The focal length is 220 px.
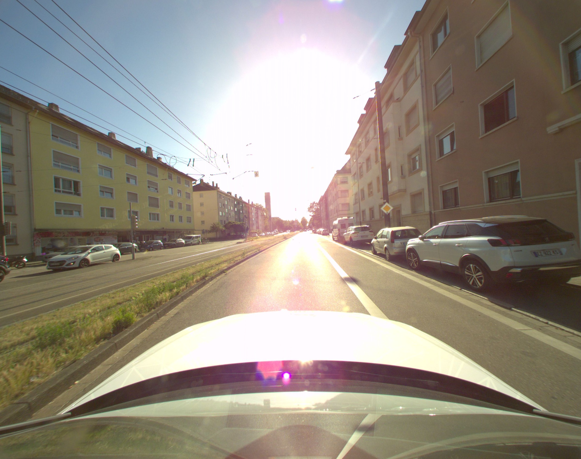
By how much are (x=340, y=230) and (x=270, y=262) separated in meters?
14.9

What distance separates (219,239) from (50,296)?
5937 centimetres

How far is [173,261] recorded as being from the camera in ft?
43.7

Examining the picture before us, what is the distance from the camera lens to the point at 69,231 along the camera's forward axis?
24537 millimetres

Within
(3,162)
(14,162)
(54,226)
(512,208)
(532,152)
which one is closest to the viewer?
(532,152)

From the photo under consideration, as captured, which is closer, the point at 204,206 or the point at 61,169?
the point at 61,169

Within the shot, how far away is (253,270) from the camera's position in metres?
8.40

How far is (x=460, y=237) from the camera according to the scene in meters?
5.48

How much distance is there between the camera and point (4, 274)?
10.1 meters

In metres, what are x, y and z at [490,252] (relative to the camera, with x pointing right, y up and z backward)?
(4.17, -0.51, -4.63)

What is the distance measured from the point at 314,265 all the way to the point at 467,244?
5.19 metres

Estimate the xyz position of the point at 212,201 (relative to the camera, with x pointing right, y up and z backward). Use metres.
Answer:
(-25.62, 8.21, -67.59)

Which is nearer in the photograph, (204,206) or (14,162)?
(14,162)

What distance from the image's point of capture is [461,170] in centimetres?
1139

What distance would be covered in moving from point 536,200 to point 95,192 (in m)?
39.9

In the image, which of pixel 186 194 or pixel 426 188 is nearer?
pixel 426 188

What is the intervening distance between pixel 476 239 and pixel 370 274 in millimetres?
3023

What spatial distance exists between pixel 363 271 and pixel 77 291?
9078 mm

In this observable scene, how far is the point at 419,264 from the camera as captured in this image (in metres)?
7.39

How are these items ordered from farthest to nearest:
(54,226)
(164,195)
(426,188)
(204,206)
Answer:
(204,206)
(164,195)
(54,226)
(426,188)

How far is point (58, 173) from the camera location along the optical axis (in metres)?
23.8

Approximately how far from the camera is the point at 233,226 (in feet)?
221

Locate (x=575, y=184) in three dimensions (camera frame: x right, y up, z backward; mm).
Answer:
(8525, 1303, -6604)
